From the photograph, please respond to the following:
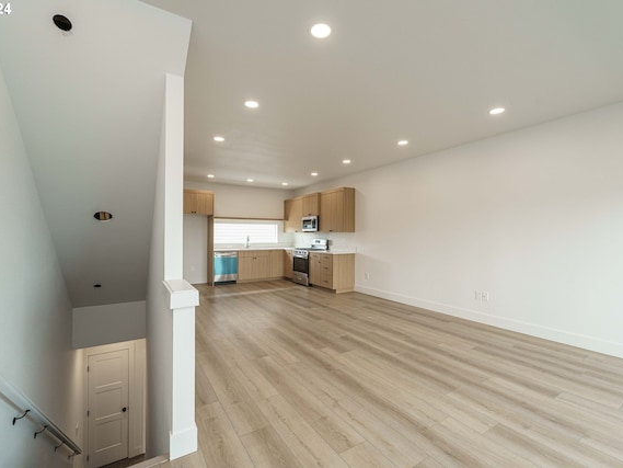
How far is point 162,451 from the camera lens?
2.07 metres

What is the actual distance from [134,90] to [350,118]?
7.20 ft

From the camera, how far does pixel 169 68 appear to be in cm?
197

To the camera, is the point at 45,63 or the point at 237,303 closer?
the point at 45,63

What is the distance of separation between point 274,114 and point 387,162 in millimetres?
2858

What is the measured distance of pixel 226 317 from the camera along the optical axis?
4243 mm

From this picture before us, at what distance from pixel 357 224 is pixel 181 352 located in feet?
16.2

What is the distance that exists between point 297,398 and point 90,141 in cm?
276

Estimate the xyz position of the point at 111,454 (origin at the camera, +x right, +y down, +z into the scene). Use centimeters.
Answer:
(-360, 396, 489)

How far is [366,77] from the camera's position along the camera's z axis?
2384mm

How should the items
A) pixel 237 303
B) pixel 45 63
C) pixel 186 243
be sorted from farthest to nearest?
pixel 186 243 > pixel 237 303 > pixel 45 63

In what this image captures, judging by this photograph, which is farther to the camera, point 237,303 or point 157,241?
point 237,303

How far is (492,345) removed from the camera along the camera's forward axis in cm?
313

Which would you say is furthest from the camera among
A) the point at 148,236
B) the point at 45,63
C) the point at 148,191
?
the point at 148,236

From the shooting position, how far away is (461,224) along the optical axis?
4192 millimetres

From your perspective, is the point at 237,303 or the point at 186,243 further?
the point at 186,243

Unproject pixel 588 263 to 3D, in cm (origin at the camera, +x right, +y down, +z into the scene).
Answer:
(311, 33, 303)

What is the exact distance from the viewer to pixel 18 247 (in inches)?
85.1

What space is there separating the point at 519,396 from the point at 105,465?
670 centimetres

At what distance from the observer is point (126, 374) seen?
5.31m

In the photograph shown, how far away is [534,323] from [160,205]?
4.45 m

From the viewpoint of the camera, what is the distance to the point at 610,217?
290 centimetres

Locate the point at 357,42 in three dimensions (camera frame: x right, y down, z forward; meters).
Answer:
(0.33, -1.38, 1.96)
